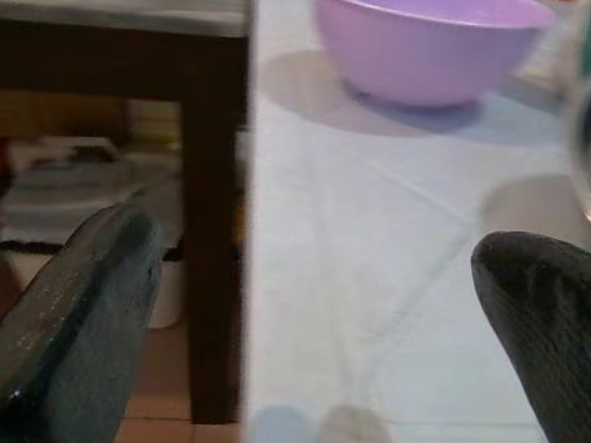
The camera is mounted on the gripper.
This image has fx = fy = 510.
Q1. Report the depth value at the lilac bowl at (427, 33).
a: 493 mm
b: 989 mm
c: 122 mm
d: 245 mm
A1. d

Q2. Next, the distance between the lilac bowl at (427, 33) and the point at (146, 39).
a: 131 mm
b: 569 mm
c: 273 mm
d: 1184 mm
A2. c

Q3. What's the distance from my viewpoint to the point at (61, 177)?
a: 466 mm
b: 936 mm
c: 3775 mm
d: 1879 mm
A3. b

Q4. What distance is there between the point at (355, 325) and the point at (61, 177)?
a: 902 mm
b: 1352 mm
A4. a

